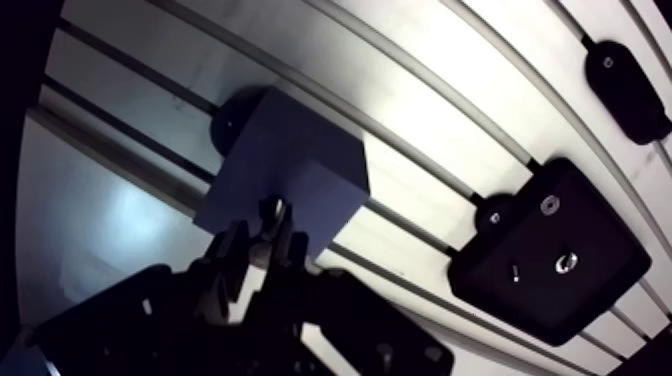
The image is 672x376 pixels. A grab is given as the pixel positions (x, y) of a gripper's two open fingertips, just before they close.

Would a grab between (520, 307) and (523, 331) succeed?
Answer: No

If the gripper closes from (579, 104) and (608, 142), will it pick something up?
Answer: No

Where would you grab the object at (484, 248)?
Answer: [[598, 236], [631, 192]]

